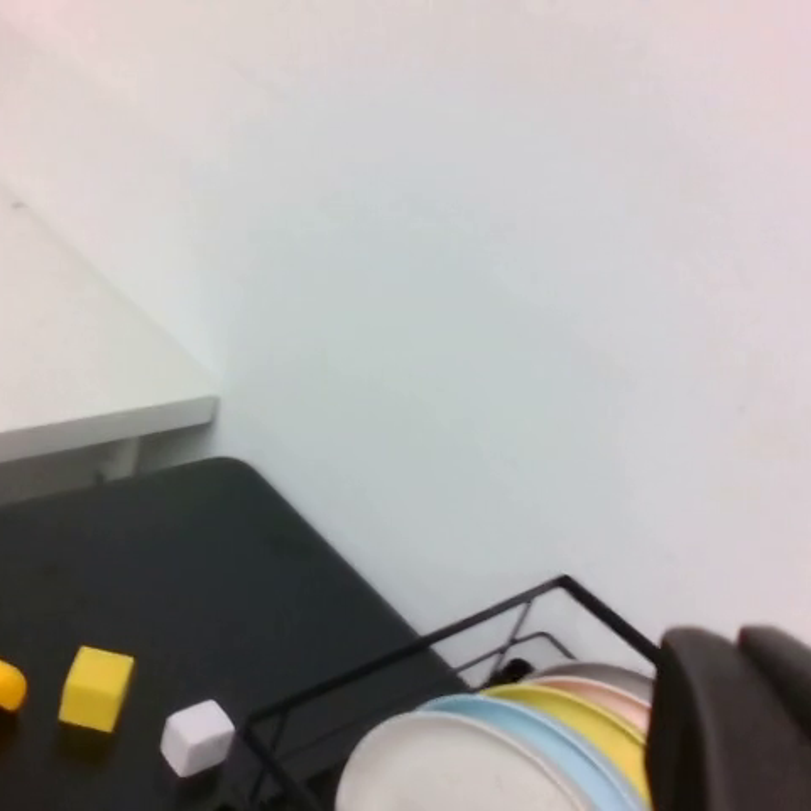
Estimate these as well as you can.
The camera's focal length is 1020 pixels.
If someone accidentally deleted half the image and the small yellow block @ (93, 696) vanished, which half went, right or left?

left

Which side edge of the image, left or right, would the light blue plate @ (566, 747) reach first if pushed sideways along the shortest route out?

right

